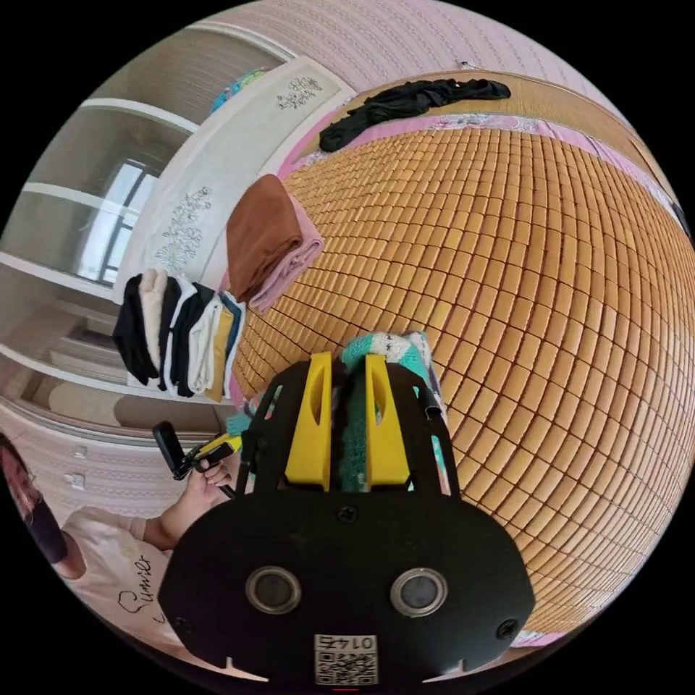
- What's the depth to the spot at pixel (258, 237)?
- 351mm.
- what is distance between the spot at pixel (386, 531) and the spot at pixel (313, 503)
- 21mm.
- How far back from the lens is the spot at pixel (313, 255)?
- 374mm.
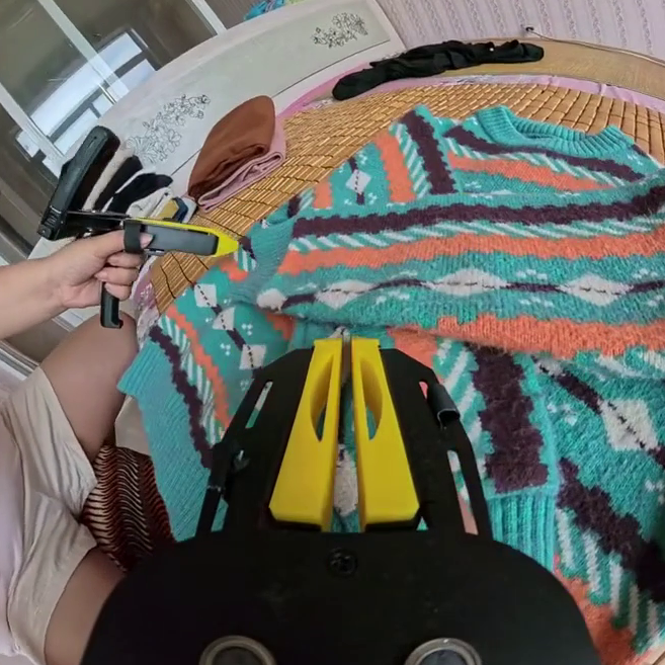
- What's the depth to the spot at pixel (483, 112)?
- 276mm.
- what is distance between the spot at pixel (331, 137) and the spot at pixel (534, 123)
- 426mm.
- How far back from the lens is the spot at pixel (331, 137)?
- 541mm.
